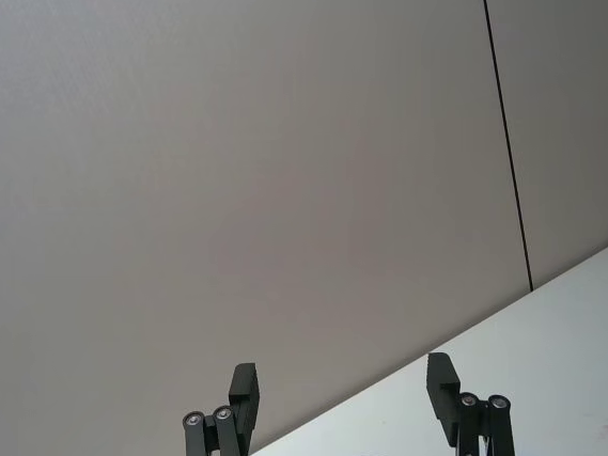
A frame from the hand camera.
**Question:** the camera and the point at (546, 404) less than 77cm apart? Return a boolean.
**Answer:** true

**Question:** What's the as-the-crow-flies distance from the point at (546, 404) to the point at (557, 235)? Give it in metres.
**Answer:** approx 0.330m

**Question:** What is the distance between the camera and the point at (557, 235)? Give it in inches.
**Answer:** Close to 22.8in.

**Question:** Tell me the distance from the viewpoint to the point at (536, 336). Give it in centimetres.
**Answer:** It's about 39.4cm away.

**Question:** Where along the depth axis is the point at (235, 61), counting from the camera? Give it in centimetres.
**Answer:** Roughly 36.3cm.

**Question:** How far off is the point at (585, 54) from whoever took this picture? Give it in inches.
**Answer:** About 21.5in from the camera.

